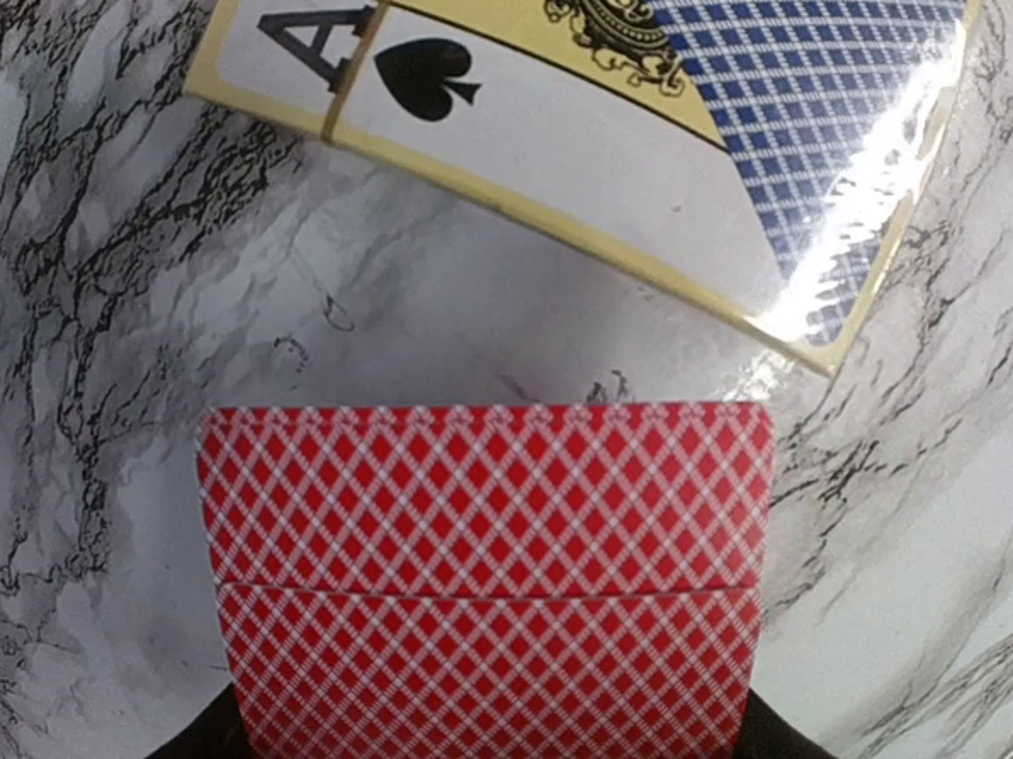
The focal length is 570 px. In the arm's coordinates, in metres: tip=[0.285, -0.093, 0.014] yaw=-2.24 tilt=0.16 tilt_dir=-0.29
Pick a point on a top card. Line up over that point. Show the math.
Top card: at (716, 118)
Spot straight below the gripper: (487, 625)
Gap right in the picture ~ 0.028 m
Gap up in the picture ~ 0.087 m
Picture right, in the arm's axes = (cos(yaw), sin(yaw)) = (cos(-2.24), sin(-2.24)) = (-0.620, -0.784)
Picture up, in the arm's axes = (-sin(yaw), cos(yaw)) = (0.784, -0.620)
Move = gap right * picture right + gap up * picture up = 0.028 * (-0.620, -0.784) + 0.087 * (0.784, -0.620) = (0.051, -0.076) m
Target = tip + move = (0.285, -0.093) + (0.051, -0.076) = (0.336, -0.169) m
Length of the move = sqrt(0.051**2 + (-0.076)**2) = 0.092 m
Lined up to begin with (within 0.02 m)? 0.092 >= 0.02, so no
